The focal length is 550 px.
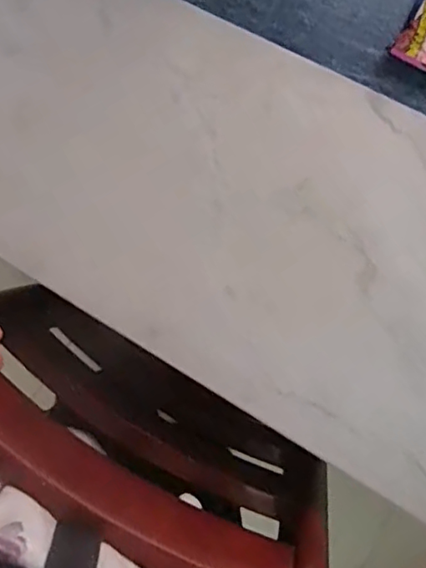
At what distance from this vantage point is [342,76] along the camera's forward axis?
549 millimetres

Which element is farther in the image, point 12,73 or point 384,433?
point 12,73

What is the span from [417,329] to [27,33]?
1.665 feet

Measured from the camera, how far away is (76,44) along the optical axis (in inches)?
23.08

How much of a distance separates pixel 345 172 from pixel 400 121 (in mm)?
80

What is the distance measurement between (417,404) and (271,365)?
0.141 metres

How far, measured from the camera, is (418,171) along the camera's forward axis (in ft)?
1.786

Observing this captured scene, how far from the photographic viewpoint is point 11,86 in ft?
1.917

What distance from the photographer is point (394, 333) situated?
0.522 metres

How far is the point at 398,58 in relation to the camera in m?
0.554

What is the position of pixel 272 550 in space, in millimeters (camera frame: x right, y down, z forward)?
(50, 220, 473)

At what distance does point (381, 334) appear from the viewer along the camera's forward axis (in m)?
0.522

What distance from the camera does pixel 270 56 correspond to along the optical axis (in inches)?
22.11

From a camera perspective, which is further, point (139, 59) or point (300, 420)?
point (139, 59)

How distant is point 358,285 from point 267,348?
4.22 inches

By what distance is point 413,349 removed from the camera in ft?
1.715

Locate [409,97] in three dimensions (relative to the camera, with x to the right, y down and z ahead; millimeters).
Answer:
(204, -193, 551)

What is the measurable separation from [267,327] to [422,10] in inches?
14.47

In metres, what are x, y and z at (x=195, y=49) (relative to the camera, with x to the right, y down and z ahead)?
(-0.018, -0.250, 0.576)

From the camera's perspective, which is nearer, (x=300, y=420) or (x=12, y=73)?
(x=300, y=420)

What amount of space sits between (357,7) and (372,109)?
121mm
